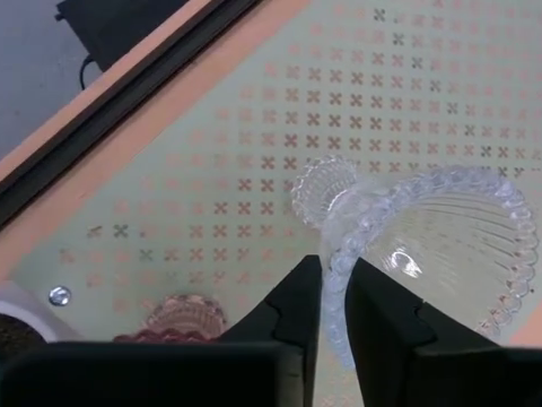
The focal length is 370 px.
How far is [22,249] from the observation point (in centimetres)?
29.3

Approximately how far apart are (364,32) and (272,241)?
11.9cm

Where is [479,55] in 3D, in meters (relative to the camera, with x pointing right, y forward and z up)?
(0.117, 0.197, 0.083)

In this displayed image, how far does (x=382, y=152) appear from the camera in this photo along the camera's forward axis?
7.62 inches

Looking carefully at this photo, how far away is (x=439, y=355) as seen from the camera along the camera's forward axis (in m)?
0.048

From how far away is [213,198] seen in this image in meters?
0.182

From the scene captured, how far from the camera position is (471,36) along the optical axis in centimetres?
19.6

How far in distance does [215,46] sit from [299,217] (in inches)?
7.68

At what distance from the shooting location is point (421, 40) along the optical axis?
0.192 metres

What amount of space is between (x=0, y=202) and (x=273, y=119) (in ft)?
0.732

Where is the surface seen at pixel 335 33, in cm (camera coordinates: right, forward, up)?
(3.3, 18.6, 8.7)

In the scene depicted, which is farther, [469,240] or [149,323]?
[149,323]

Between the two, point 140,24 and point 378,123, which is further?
point 140,24

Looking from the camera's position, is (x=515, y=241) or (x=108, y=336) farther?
(x=108, y=336)

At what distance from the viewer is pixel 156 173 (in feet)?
0.575

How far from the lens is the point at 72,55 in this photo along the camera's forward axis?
1.006m

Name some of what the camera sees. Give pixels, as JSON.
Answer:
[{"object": "clear holder", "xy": [427, 249]}]

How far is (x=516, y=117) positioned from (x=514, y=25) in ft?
0.170
